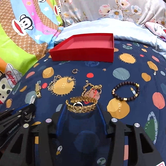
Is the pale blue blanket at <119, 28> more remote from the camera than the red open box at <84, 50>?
yes
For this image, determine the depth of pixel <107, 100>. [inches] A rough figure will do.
Somewhere near 6 inches.
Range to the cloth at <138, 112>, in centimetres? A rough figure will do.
That's 12 centimetres.
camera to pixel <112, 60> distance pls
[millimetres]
230 millimetres from the camera.
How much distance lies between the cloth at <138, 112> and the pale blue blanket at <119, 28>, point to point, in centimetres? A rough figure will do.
I'd say 73 centimetres.
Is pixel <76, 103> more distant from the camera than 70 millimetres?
yes
